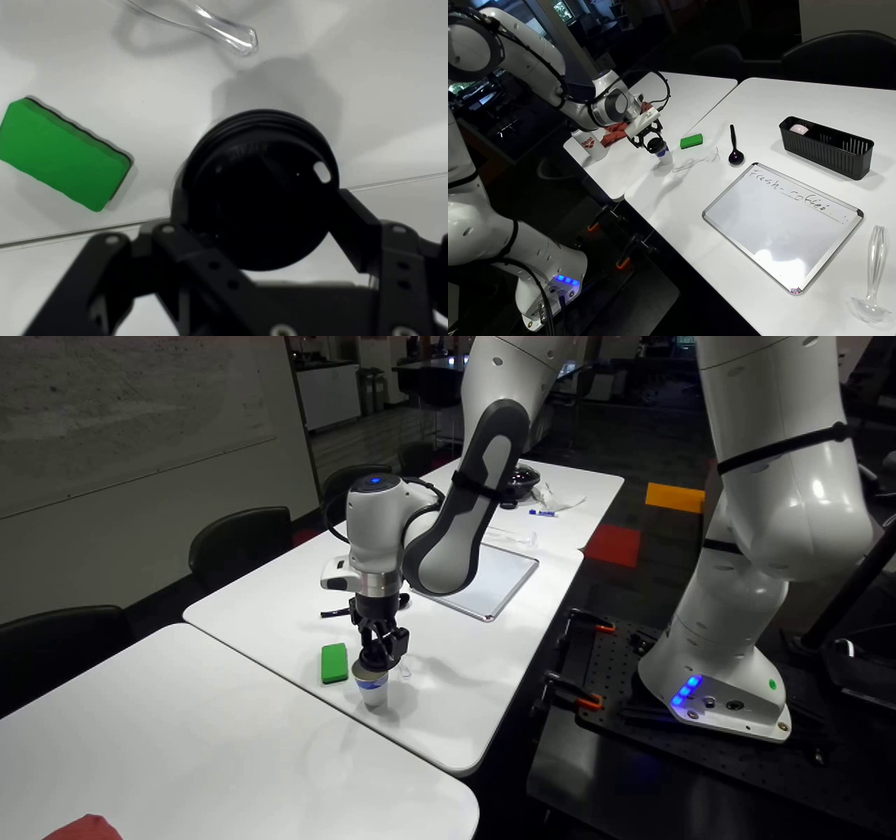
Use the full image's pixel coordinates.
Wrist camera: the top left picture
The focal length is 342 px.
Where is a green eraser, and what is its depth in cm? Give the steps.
Pixel: (63, 153)
Endpoints: (2, 120), (120, 187)
Size in the image = √((120 − 2)² + (187 − 120)²) = 136 px
Real size ≈ 10.7 cm
Depth = focal length × real size / size in the image = 342 × 10.7 / 136 = 26.9 cm
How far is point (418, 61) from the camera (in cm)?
25.7
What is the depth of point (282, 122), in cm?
16.2
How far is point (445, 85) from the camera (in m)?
0.26
